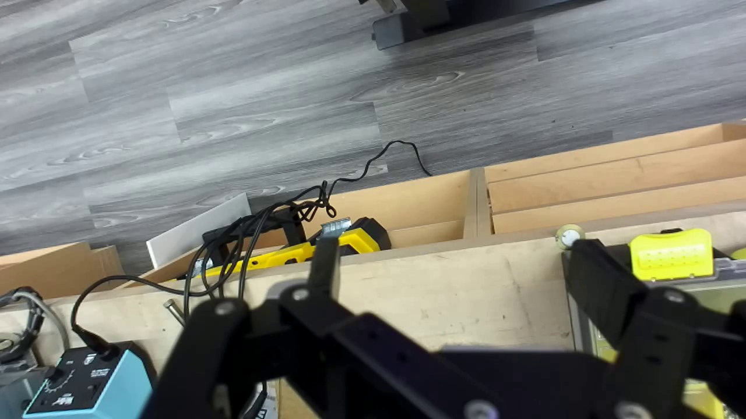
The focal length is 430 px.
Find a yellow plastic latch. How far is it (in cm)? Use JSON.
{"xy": [672, 255], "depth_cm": 29.0}
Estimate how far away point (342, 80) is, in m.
1.342
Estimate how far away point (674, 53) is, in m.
1.149
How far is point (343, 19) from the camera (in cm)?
130.3
